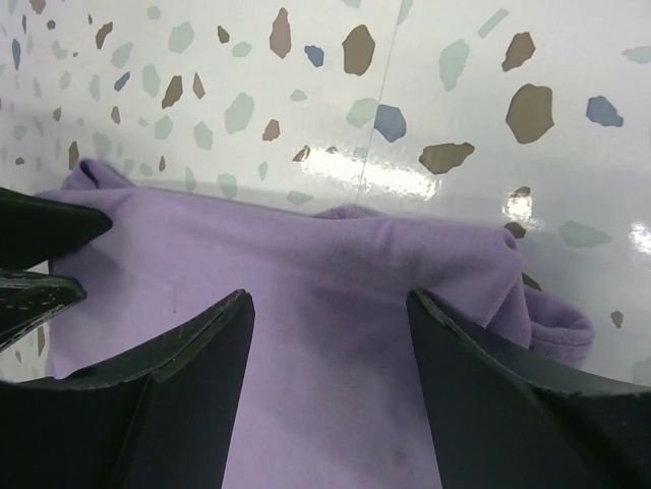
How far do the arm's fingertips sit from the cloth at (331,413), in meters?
I'd put it at 0.052 m.
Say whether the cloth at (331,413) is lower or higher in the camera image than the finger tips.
In the camera image, the cloth at (331,413) appears lower than the finger tips.
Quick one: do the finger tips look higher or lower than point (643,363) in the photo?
In the photo, the finger tips appear higher than point (643,363).
